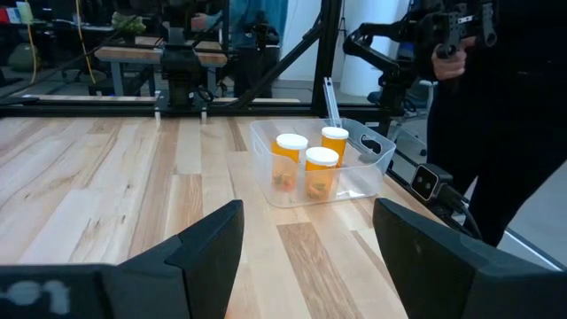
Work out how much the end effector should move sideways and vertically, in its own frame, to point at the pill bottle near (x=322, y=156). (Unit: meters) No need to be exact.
0.04 meters to the right; 0.07 meters down
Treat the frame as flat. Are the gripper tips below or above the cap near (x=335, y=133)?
below
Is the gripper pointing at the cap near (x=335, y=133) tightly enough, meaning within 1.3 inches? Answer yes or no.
no
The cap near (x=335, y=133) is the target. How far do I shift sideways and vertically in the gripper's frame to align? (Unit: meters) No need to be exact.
0.06 meters to the right; 0.05 meters down
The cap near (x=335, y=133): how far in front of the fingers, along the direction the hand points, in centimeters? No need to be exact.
around 33 centimeters
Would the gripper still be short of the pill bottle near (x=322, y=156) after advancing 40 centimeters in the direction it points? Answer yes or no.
no
